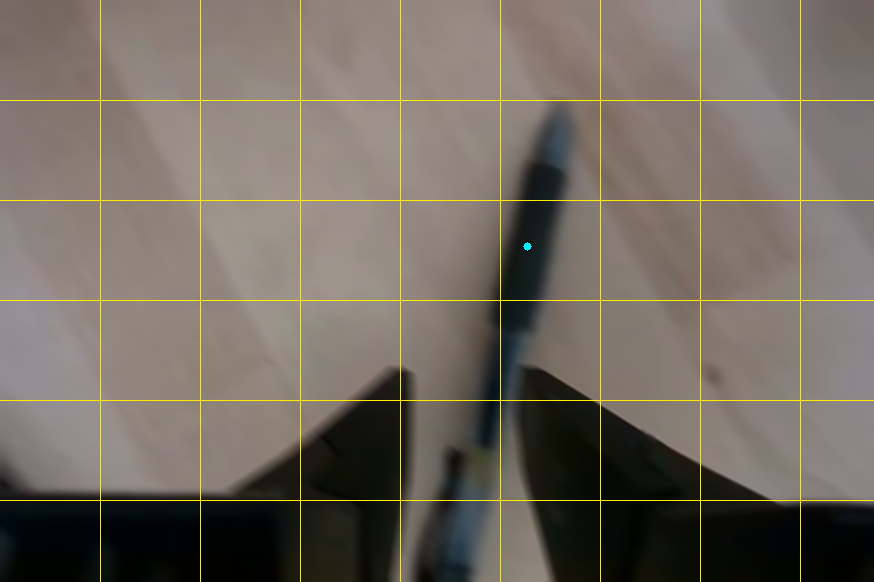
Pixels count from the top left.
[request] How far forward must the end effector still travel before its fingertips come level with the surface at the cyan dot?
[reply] 0.026 m
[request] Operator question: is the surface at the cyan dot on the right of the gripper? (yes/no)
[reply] Yes
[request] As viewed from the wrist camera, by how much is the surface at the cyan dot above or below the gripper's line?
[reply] 0.024 m up
